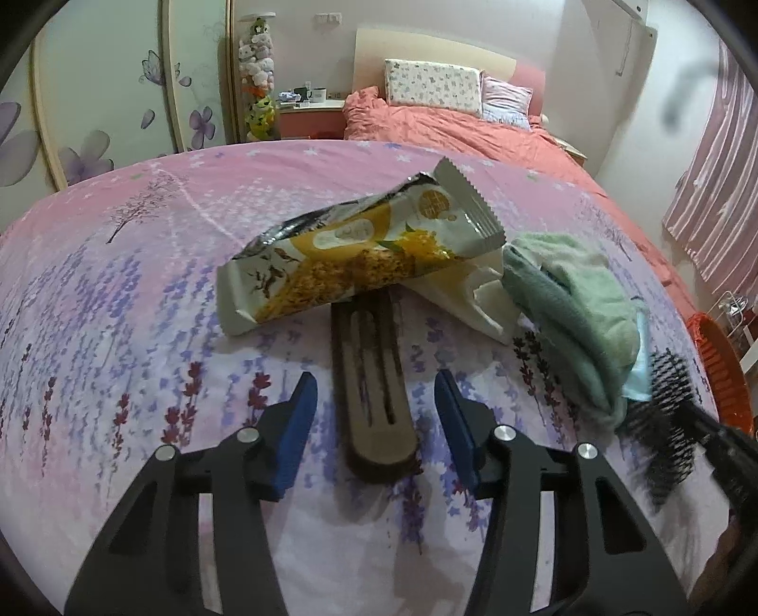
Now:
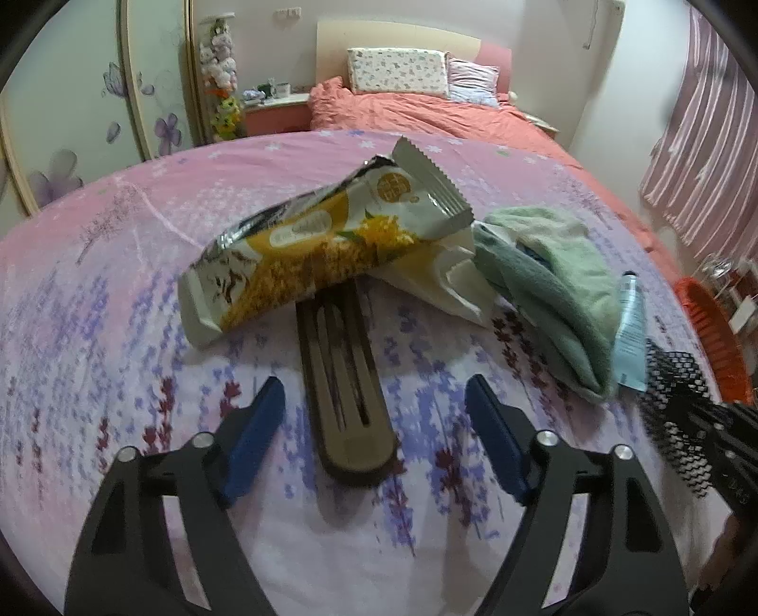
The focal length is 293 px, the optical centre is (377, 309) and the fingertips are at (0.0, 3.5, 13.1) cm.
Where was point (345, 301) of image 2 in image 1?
[379, 307]
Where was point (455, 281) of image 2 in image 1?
[481, 299]
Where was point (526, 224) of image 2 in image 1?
[551, 250]
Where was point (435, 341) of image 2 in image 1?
[459, 353]
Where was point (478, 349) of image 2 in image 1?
[498, 364]
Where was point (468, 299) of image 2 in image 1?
[492, 317]
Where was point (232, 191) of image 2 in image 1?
[270, 190]
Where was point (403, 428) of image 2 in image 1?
[423, 431]
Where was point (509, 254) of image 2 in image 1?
[534, 278]
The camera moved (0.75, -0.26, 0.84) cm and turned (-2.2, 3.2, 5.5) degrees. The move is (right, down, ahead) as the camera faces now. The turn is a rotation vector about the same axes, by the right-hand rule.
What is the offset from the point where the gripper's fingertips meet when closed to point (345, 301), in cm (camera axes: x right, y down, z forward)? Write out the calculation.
Same point in image 1: (379, 307)
Lens distortion: small
Without the rotation = (379, 307) rotated by (2.2, -3.2, -5.5) degrees = (362, 296)
Disparity in x = 362 - 345 = 17 px
Pixels from centre = 362 - 377 = -15 px
Depth = (focal length × move right - pixels from centre × move ahead) / disparity = (293 × 0.75 - (-15) × 0.84) / 17 = (219.75 - (-12.6)) / 17 = 232.35 / 17 = 13.7 cm
Right of the camera = (x - centre x) × depth / focal length = (345 - 377) × 13.7 / 293 = -1.5 cm
Down from the camera = (y - centre y) × depth / focal length = (301 - 309) × 13.7 / 293 = -0.4 cm
From the fingertips = (right, down, depth) - fingertips = (-1.5, -0.4, 13.7) - (0.0, 3.5, 13.1) = (-1.5, -3.9, 0.6) cm
Is that point where the fingertips would close? no
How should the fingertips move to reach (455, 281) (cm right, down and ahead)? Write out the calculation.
Same point in image 1: (481, 299)
Lens distortion: small
Without the rotation = (481, 299) rotated by (2.2, -3.2, -5.5) degrees = (461, 279)
Disparity in x = 461 - 455 = 6 px, too small to triangulate
Depth by eye ≈ 14.1 cm
Right of the camera = (x - centre x) × depth / focal length = (455 - 377) × 14.1 / 293 = 3.8 cm
Down from the camera = (y - centre y) × depth / focal length = (281 - 309) × 14.1 / 293 = -1.3 cm
From the fingertips = (right, down, depth) - fingertips = (3.8, -1.3, 14.1) - (0.0, 3.5, 13.1) = (3.8, -4.8, 1.0) cm
Is that point where the fingertips would close? no
